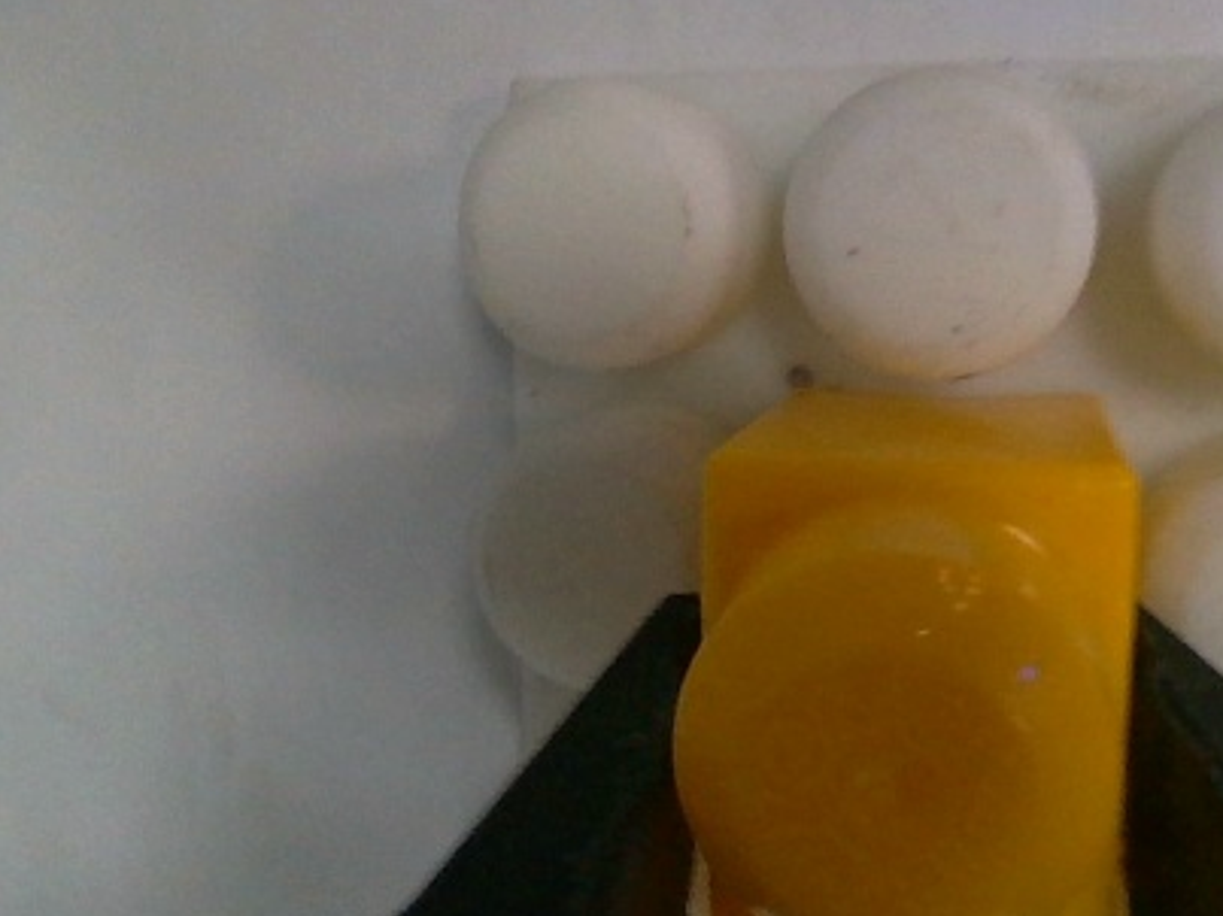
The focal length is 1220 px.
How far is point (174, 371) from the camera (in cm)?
14.5
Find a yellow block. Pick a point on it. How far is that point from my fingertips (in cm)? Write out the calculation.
Where the fingertips would meet: pixel (895, 637), depth ≈ 10.2 cm
Yellow block: pixel (911, 723), depth ≈ 7.2 cm
Ahead = object depth - fingertip depth = 7.2 - 10.2 = -3.0 cm
Right of the fingertips ≈ -0.2 cm
Down from the fingertips ≈ 0.0 cm
Total distance = sqrt(ahead^2 + right^2 + down^2) = sqrt((-3.0)^2 + (-0.2)^2 + 0.0^2) = 3.0 cm
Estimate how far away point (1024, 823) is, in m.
0.072
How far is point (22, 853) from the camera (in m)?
0.167
